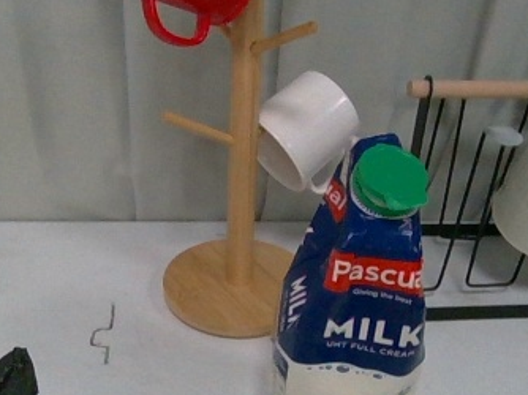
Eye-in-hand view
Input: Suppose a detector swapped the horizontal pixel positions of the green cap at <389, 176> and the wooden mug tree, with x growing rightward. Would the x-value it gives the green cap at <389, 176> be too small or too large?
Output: Too small
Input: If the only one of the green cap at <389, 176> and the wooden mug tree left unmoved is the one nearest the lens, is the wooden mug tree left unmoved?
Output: No
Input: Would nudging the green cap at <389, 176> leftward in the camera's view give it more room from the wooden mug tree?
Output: No
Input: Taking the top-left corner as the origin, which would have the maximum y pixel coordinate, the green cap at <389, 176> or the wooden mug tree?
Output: The wooden mug tree
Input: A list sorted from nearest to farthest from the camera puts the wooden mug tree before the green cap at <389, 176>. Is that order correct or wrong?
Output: Wrong
